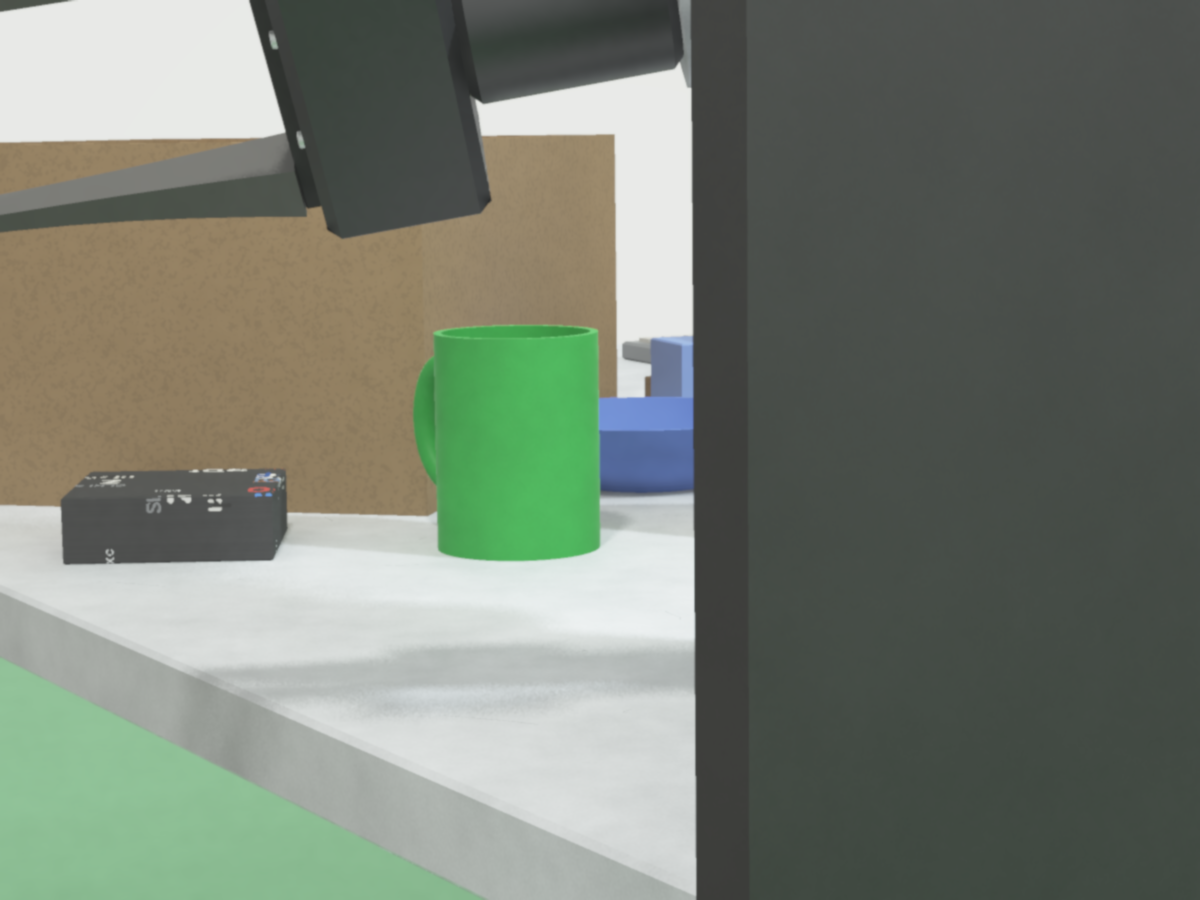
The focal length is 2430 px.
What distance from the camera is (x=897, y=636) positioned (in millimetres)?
549

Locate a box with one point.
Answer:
(175, 516)

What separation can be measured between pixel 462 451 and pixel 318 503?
0.148 m

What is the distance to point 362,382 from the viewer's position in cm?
110.8

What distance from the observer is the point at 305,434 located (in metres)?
1.117

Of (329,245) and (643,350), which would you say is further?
(643,350)

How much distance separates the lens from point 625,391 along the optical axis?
161.5 centimetres

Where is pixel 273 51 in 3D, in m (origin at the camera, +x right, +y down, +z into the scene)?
(-0.090, -0.110, 0.673)

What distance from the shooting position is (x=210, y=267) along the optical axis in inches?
43.97

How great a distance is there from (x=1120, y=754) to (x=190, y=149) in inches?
25.26

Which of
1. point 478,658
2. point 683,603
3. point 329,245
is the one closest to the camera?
point 478,658

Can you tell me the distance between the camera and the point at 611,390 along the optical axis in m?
1.477

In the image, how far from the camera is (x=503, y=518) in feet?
3.251

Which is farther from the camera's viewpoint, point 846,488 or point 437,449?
point 437,449

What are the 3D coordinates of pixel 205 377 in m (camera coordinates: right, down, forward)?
(-0.182, -0.034, 1.125)

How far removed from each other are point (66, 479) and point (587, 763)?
0.535 m

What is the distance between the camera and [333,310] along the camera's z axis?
1.106 meters

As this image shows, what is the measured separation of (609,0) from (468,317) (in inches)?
20.40
